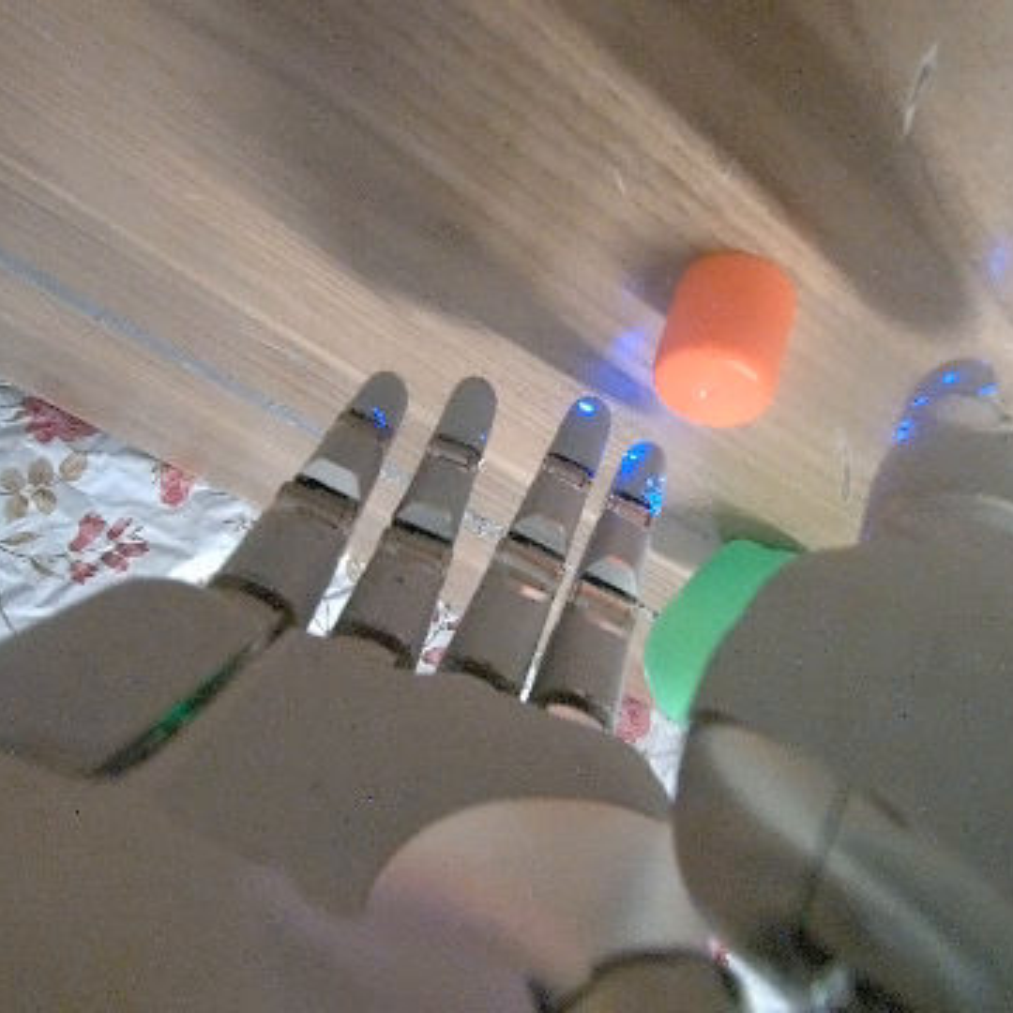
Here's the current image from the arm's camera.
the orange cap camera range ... 12.9cm.
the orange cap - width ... 2.6cm.
